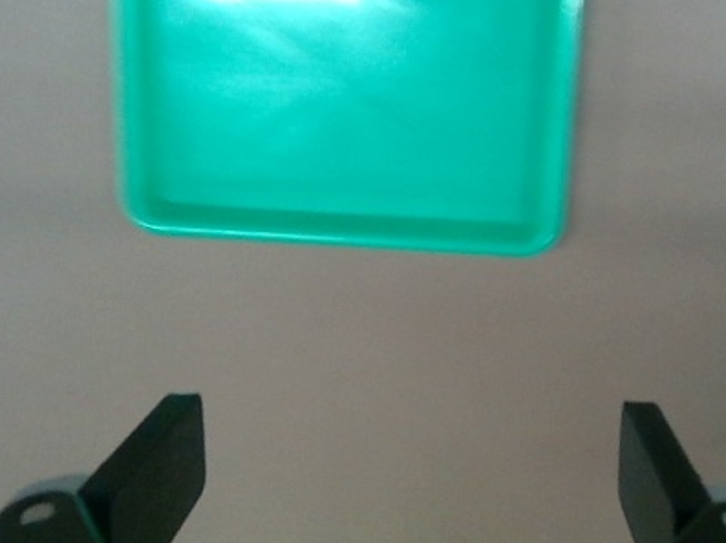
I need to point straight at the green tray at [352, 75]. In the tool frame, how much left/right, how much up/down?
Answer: left 7.1 cm; up 10.4 cm
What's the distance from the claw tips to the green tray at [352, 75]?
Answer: roughly 40.9 cm
